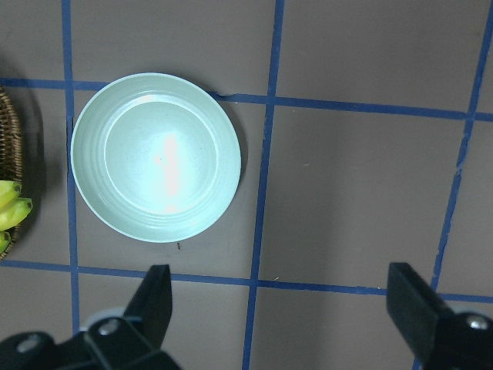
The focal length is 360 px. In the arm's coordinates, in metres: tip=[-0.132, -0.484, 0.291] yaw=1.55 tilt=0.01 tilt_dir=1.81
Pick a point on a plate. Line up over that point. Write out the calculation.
Plate: pixel (156, 161)
Where the gripper would land: (264, 167)
Offset right in the picture ≈ -0.131 m
Offset up in the picture ≈ 0.010 m
Picture right, in the arm's axes = (cos(yaw), sin(yaw)) = (cos(1.55), sin(1.55)) = (0.021, 1.000)
Picture up, in the arm's axes = (-sin(yaw), cos(yaw)) = (-1.000, 0.021)
Move = offset right × picture right + offset up × picture up = -0.131 × (0.021, 1.000) + 0.010 × (-1.000, 0.021) = (-0.013, -0.131) m
Goal = tip + move = (-0.132, -0.484) + (-0.013, -0.131) = (-0.145, -0.615) m
Length of the move = √((-0.013)² + (-0.131)²) = 0.132 m
Lined up already (within 0.02 m)? 0.132 ≥ 0.02, so no
